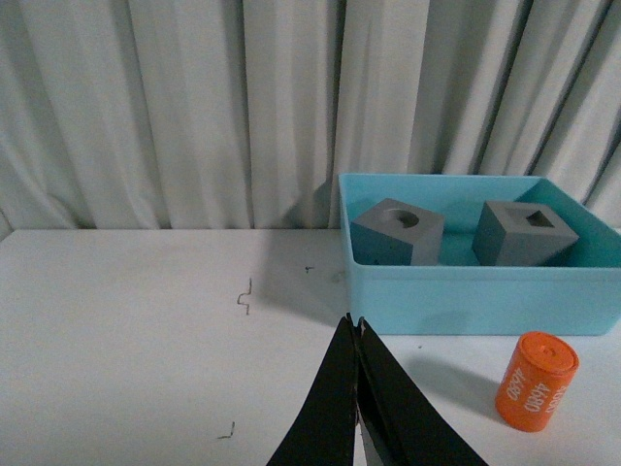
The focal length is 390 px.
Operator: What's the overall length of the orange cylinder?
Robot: 89 mm.
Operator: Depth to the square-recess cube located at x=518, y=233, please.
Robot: 465 mm.
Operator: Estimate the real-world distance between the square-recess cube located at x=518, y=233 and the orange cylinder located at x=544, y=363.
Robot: 201 mm.
